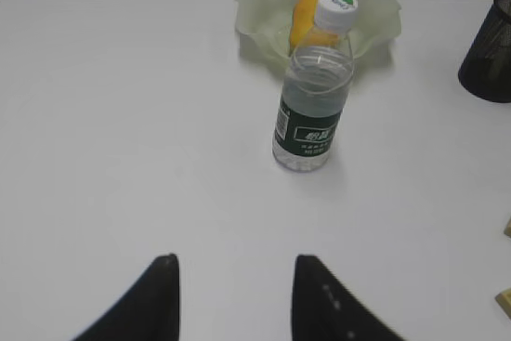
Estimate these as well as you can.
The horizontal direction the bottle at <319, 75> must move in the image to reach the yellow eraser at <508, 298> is right.
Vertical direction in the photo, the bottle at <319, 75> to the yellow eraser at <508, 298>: down.
